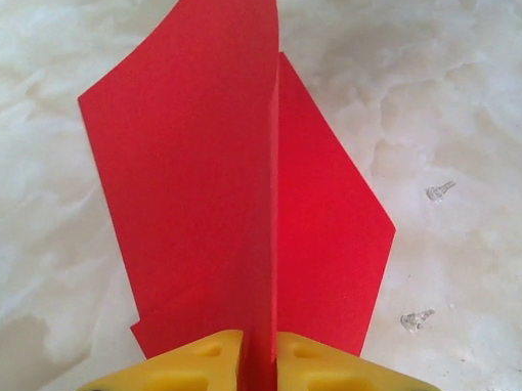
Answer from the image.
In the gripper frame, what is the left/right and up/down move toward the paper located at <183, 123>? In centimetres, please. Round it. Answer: left by 3 centimetres / up by 3 centimetres
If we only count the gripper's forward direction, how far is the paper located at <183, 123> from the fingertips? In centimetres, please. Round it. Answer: about 9 centimetres
